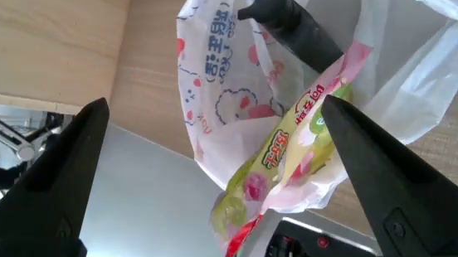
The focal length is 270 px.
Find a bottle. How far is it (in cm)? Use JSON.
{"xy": [297, 29], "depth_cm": 25.1}
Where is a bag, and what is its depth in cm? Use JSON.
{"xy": [205, 63], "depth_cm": 40.0}
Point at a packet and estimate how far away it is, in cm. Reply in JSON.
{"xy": [293, 145], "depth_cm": 19.6}
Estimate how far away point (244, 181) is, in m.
0.216
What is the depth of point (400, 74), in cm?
24.3
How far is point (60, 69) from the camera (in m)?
0.526
